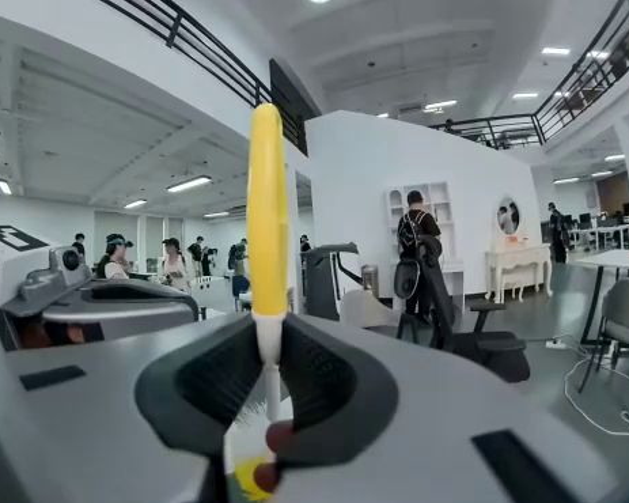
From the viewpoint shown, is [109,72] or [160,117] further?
[160,117]

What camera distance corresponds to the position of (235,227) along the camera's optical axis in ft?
20.285

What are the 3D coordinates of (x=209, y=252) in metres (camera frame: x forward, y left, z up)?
(6.334, 3.470, -0.109)

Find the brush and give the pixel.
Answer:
(266, 208)

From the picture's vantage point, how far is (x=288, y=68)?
3352 millimetres

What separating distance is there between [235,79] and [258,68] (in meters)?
1.046

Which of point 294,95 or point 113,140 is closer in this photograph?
point 113,140

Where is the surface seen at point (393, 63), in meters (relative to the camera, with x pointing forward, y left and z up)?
(4.265, -2.494, 5.081)

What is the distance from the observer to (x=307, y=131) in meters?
3.564

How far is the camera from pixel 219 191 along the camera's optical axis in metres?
4.468

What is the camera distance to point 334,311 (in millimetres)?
2416

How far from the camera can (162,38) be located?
899 mm

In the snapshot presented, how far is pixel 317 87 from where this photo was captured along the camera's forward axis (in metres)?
4.699

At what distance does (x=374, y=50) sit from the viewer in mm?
3840

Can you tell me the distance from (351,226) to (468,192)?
1.913m

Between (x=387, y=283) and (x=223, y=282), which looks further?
(x=223, y=282)

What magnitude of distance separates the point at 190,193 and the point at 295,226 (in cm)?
322.4

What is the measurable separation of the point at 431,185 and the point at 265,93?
9.945ft
